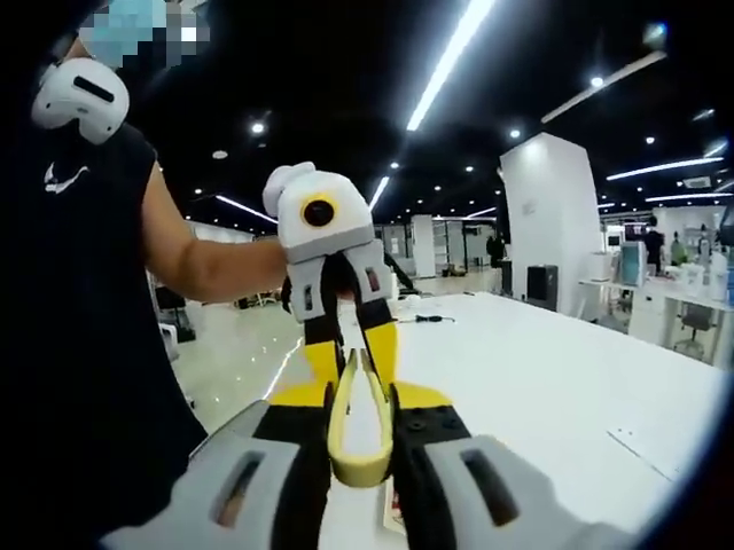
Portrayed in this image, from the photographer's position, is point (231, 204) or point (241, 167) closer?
point (241, 167)

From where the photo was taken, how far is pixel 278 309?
5230 millimetres

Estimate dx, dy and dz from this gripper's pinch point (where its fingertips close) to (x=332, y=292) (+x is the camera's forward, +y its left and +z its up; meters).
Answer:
(0.078, 0.038, 0.042)

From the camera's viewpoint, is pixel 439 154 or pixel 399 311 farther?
pixel 439 154

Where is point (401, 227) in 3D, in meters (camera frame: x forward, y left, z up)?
(5.452, -0.893, 1.150)

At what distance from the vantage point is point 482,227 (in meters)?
4.93

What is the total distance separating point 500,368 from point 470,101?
2.73 metres

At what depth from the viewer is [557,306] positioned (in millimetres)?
2148

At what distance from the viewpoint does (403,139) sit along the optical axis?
2.93 m

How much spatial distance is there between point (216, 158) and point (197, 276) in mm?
3724

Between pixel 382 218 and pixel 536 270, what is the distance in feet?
11.95

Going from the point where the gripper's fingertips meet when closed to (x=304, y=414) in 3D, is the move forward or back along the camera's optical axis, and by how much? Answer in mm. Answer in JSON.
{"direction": "back", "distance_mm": 53}

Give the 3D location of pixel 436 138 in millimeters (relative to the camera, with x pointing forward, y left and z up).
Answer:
(2860, -1020, 1945)

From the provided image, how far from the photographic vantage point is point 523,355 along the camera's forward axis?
66.8cm

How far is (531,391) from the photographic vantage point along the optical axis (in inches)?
18.41

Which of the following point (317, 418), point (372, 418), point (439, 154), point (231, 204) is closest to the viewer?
point (317, 418)

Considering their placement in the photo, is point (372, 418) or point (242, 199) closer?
point (372, 418)

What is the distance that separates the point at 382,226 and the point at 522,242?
127.80 inches

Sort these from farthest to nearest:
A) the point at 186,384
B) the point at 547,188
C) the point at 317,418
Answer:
the point at 547,188
the point at 186,384
the point at 317,418

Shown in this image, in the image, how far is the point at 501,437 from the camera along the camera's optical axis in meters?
0.35

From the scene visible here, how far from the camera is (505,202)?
3.24 m

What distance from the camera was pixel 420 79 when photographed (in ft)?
5.70

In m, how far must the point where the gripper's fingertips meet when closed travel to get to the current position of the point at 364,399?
0.52

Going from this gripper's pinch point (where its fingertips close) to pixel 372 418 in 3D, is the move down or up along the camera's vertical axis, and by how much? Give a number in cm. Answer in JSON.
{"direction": "down", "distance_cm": 27.2}

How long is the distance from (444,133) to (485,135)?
61.0 centimetres

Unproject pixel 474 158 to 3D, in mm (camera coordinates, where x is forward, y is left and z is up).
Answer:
(3319, -1819, 1946)

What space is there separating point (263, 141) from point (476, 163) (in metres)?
3.38
